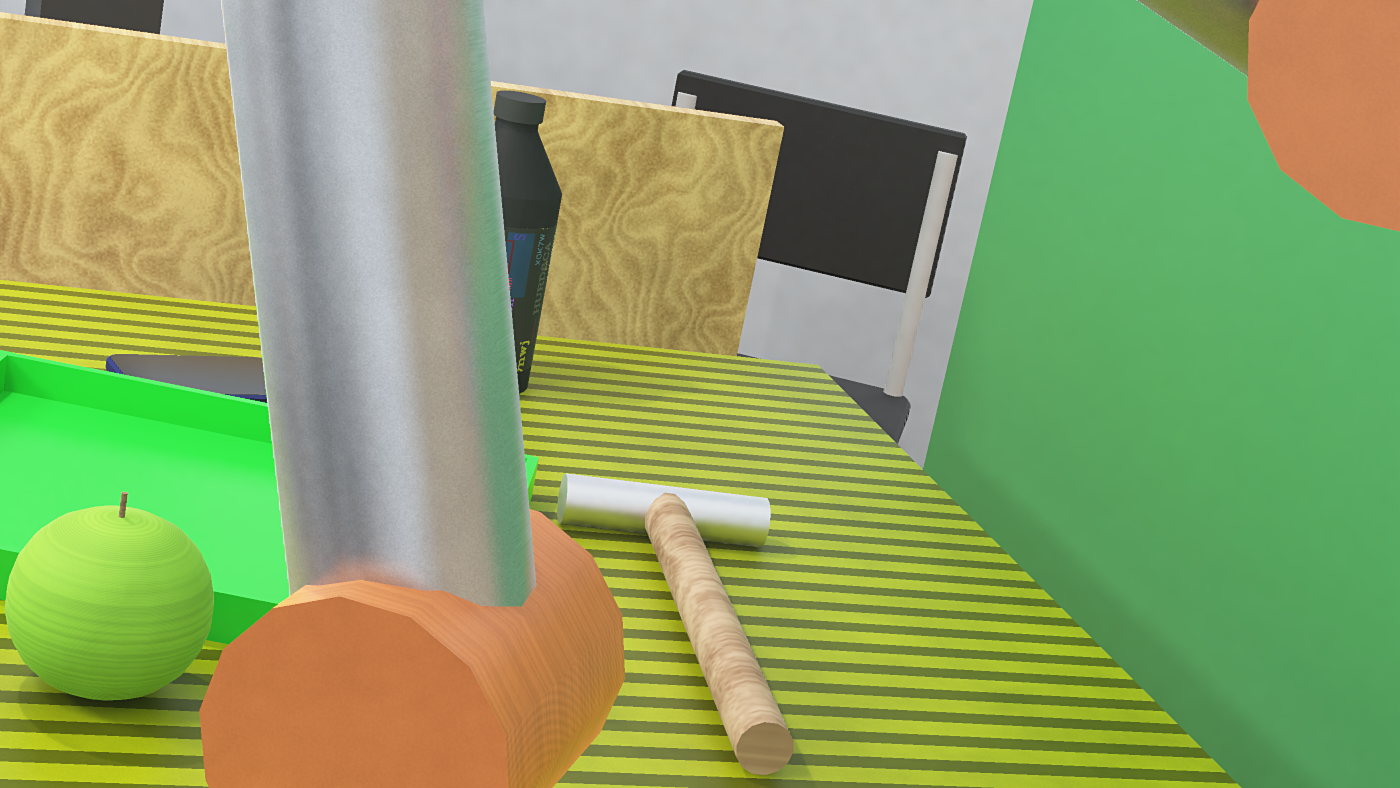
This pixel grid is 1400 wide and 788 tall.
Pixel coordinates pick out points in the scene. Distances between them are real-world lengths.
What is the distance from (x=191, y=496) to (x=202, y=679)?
0.198 meters

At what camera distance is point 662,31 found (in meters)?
4.392

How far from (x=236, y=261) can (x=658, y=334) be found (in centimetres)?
32.7

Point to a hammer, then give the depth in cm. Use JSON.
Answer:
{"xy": [697, 592], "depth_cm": 108.1}

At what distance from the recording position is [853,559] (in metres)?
1.233

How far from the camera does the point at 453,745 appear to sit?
0.597m

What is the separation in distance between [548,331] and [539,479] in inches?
19.17

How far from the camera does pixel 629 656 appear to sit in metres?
1.053

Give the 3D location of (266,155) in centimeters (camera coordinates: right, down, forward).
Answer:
(-11.3, -6.2, 59.1)

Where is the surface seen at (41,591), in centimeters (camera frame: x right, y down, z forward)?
(-25.4, 7.6, 87.7)

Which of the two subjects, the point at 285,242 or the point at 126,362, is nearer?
the point at 285,242

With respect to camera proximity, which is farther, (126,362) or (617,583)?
(126,362)

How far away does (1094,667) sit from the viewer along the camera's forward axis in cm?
115.2

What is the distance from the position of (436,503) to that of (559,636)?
60 mm

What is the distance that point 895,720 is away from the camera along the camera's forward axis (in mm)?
1043

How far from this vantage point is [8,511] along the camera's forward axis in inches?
41.98

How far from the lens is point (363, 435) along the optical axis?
23.63 inches

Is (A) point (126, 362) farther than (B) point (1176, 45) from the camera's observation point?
No
